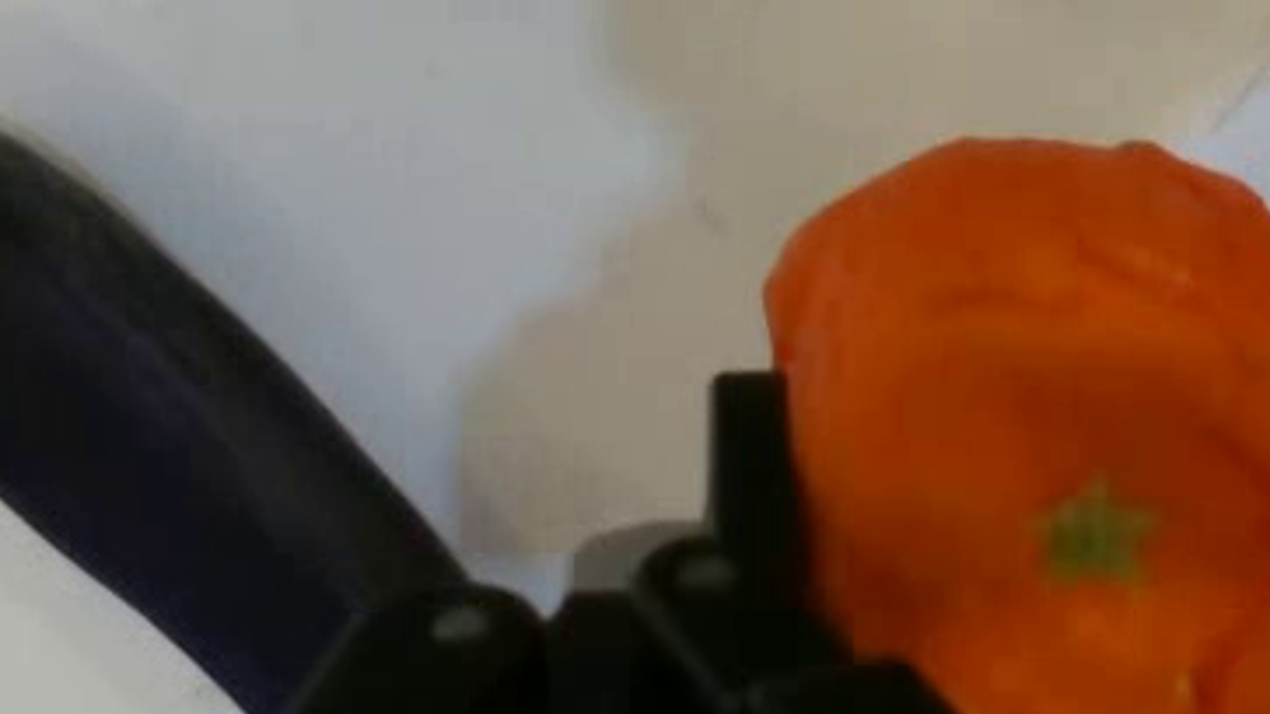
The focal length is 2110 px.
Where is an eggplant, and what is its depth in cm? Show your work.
Location: (12, 313)
Endpoints: (20, 512), (216, 298)
Apparent span = √((216 - 20)² + (512 - 298)²) = 290 px
Actual span ≈ 4.5 cm
Depth = focal length × actual span / apparent span = 2110 × 4.5 / 290 = 32.7 cm
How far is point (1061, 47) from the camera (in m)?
0.332
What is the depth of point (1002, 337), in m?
0.163
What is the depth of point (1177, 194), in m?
0.178
